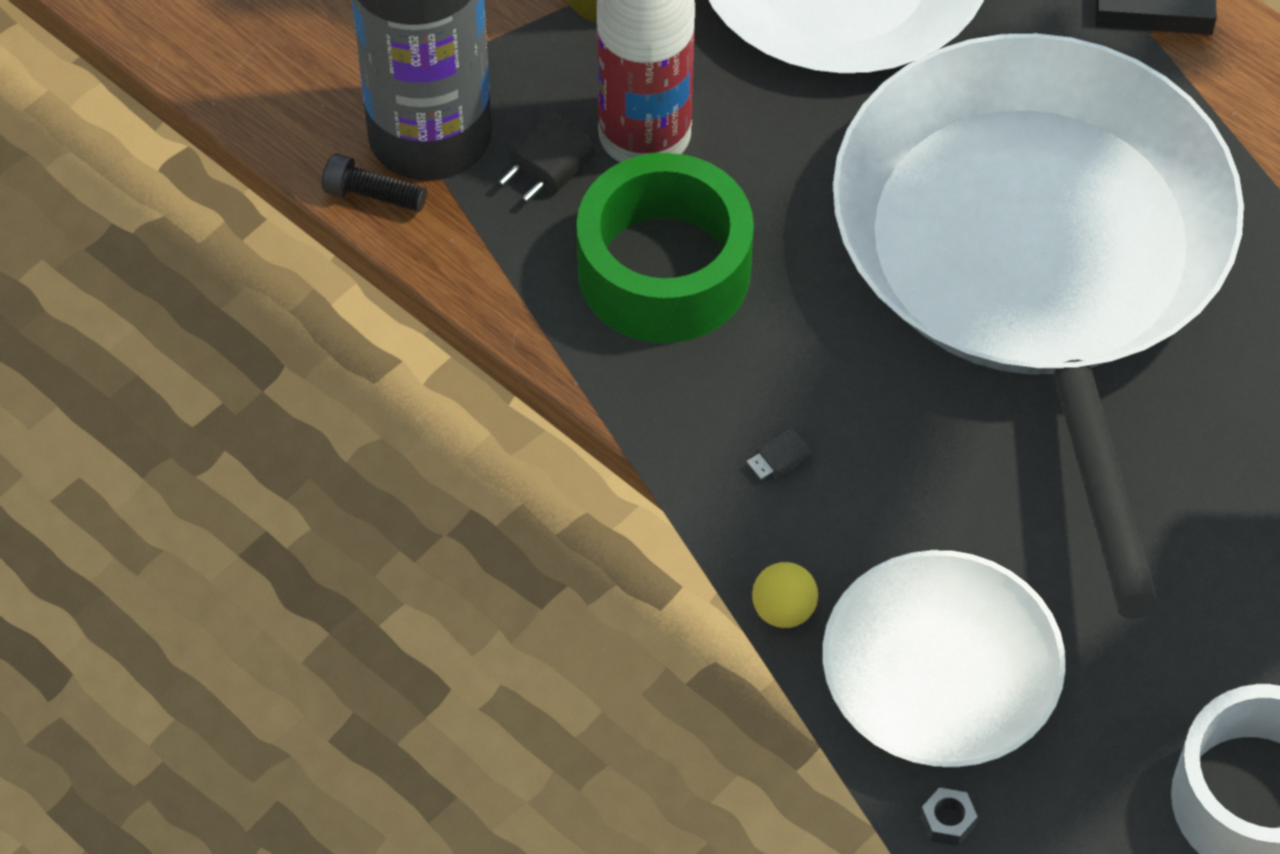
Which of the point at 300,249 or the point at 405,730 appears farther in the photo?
the point at 300,249

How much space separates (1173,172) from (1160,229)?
0.04 meters

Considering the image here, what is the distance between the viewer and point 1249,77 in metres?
1.96

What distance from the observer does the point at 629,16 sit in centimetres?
180.8

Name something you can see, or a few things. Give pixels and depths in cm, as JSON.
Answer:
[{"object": "bowl", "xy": [943, 658], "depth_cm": 174.2}]

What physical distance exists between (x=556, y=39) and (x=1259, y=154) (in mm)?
438

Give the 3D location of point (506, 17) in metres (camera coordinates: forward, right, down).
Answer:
(1.980, -0.084, -0.256)

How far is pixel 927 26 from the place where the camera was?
1961 millimetres

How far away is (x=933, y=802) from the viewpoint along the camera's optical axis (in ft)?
5.53

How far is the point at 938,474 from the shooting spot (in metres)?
1.81

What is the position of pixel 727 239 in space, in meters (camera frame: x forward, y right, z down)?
(1.866, 0.052, -0.111)

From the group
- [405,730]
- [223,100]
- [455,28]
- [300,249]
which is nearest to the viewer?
[455,28]

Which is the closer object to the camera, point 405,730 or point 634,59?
point 634,59

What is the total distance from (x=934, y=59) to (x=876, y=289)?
17.3 centimetres

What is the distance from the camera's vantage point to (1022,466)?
71.28 inches

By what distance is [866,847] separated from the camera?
2539mm

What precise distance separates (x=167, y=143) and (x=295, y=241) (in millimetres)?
165

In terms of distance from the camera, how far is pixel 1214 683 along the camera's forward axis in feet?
5.71
